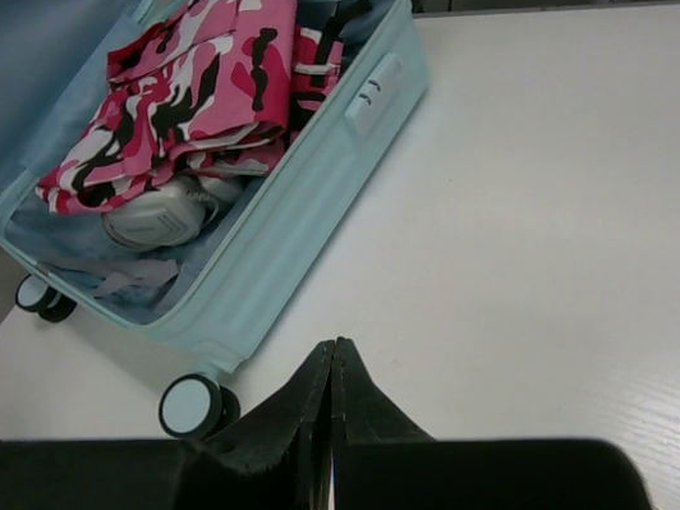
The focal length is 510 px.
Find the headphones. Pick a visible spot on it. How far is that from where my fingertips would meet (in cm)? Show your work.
Where the fingertips would meet: at (336, 349), depth ≈ 14.9 cm
Headphones: at (168, 215), depth ≈ 52.4 cm
Ahead = object depth - fingertip depth = 52.4 - 14.9 = 37.5 cm
Right of the fingertips ≈ -18.8 cm
Down from the fingertips ≈ -9.0 cm
Total distance = √(ahead² + right² + down²) = √(37.5² + (-18.8)² + (-9.0)²) = 42.9 cm
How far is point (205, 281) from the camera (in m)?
0.39
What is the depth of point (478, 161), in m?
0.49
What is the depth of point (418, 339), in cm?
41.7
